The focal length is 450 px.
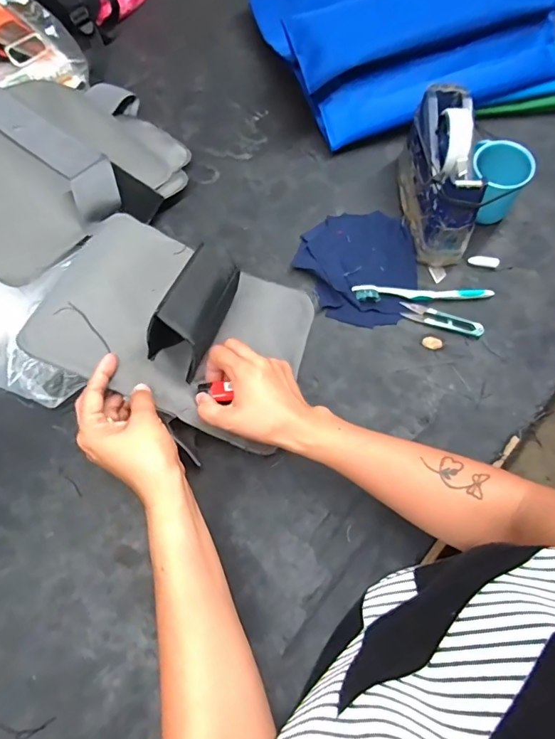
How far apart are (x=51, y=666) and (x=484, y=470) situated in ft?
1.356

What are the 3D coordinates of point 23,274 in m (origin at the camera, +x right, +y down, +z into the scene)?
(-0.297, -0.111, 0.536)

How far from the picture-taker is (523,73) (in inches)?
26.18

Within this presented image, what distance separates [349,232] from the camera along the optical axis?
0.598 metres

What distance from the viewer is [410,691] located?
0.229m

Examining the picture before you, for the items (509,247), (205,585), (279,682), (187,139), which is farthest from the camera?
(187,139)

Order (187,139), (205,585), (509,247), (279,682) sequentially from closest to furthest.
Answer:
(205,585), (279,682), (509,247), (187,139)

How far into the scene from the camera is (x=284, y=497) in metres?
0.468

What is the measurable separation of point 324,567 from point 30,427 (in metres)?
0.342

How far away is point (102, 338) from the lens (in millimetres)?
434

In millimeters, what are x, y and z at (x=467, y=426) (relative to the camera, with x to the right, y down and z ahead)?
(211, 63, 496)

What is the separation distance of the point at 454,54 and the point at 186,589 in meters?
0.751

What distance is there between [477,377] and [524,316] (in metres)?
0.109

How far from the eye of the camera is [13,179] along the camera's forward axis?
0.542 metres

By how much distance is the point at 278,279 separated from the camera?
580mm

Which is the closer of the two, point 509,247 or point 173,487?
point 173,487

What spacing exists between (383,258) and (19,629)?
1.817ft

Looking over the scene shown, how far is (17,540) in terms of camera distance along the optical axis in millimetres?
456

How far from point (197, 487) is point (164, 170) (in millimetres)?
420

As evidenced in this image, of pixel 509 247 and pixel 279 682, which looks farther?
pixel 509 247

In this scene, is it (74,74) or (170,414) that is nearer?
(170,414)

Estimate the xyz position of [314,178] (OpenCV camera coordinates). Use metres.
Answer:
(0.055, -0.278, 0.650)

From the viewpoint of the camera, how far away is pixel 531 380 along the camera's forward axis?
1.710 feet
